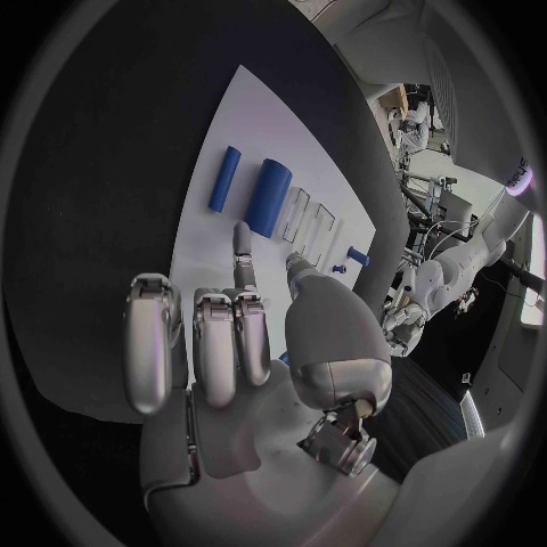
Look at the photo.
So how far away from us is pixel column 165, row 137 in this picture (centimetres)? 10 centimetres
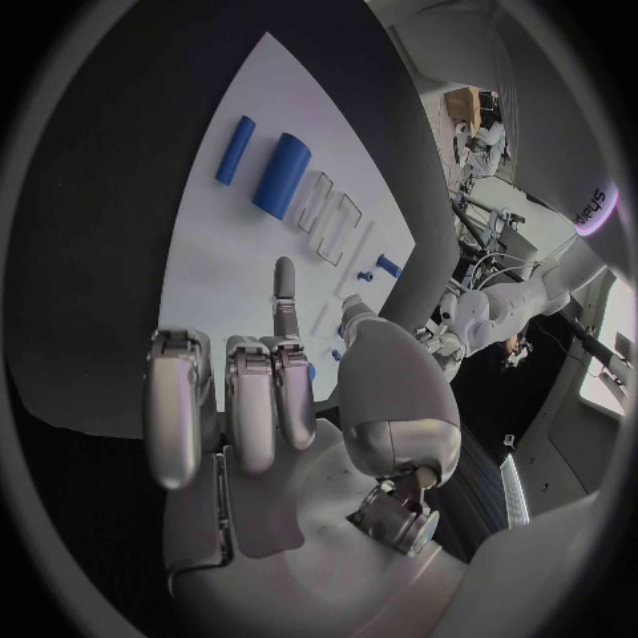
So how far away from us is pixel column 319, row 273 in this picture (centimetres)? 24 centimetres
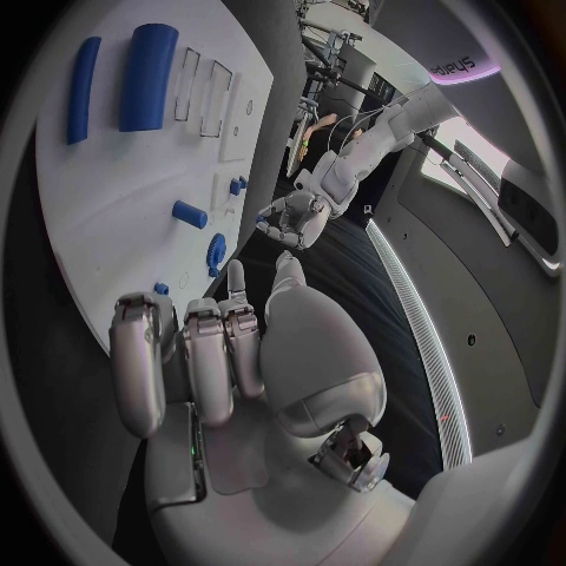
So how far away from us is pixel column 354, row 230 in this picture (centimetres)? 233 centimetres
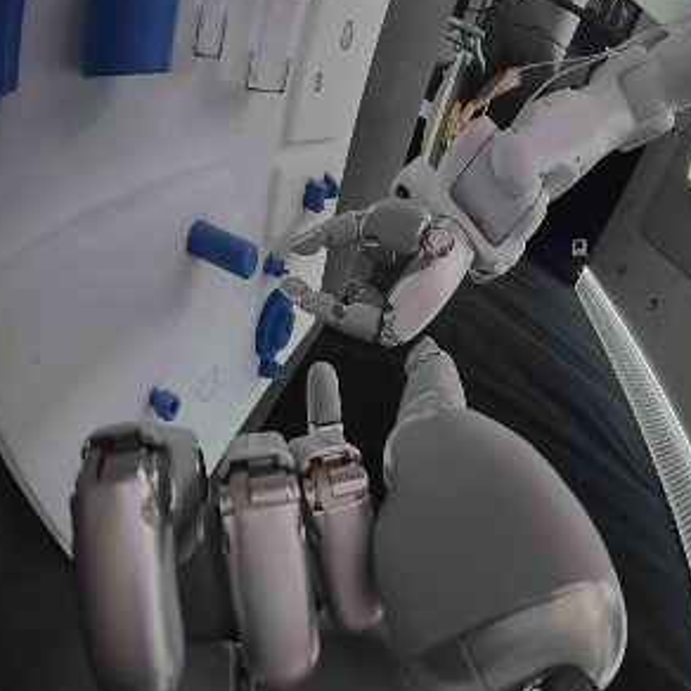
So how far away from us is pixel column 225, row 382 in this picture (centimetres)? 27 centimetres
